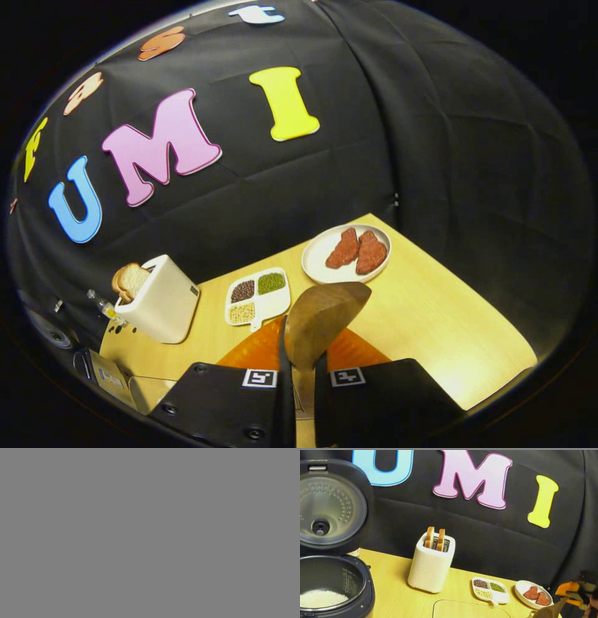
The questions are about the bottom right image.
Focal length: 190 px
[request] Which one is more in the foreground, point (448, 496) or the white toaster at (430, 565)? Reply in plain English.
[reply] It looks like the white toaster at (430, 565) is nearer.
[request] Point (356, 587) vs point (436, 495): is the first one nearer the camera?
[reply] Yes.
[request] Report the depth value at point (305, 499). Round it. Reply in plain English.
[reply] The camera is 29 cm from point (305, 499).
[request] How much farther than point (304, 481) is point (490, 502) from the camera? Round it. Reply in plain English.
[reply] Roughly 59 cm.
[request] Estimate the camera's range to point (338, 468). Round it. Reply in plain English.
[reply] Roughly 27 cm from the viewpoint.
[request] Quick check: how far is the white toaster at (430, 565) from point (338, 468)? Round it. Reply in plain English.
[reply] About 40 cm apart.
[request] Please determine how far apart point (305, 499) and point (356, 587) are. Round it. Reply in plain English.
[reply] approx 25 cm
